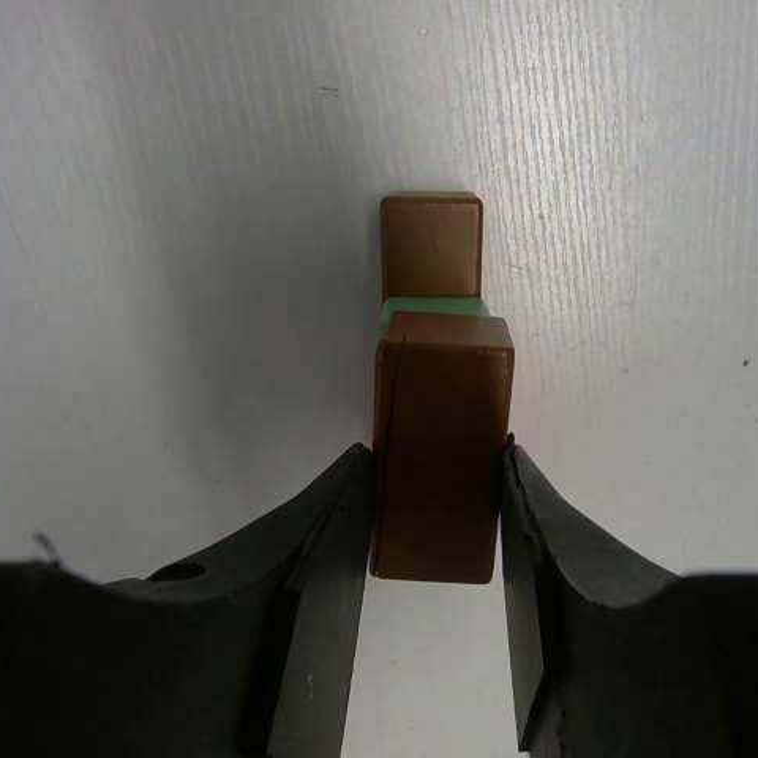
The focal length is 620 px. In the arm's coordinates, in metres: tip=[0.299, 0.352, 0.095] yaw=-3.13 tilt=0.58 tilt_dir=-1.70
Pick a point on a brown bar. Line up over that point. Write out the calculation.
Brown bar: at (441, 450)
Spot straight below the gripper: (438, 457)
Error right in the picture ≈ 0.000 m
Error up in the picture ≈ 0.007 m
Picture right, in the arm's axes = (cos(yaw), sin(yaw)) = (cos(-3.13), sin(-3.13)) = (-1.000, -0.012)
Picture up, in the arm's axes = (-sin(yaw), cos(yaw)) = (0.012, -1.000)
Move = error right × picture right + error up × picture up = 0.000 × (-1.000, -0.012) + 0.007 × (0.012, -1.000) = (0.000, -0.007) m
New position = tip + move = (0.299, 0.352) + (0.000, -0.007) = (0.299, 0.345) m
Length of the move = √(0.000² + (-0.007)²) = 0.007 m
Lined up before the move (within 0.02 m)? 0.007 < 0.02, so yes
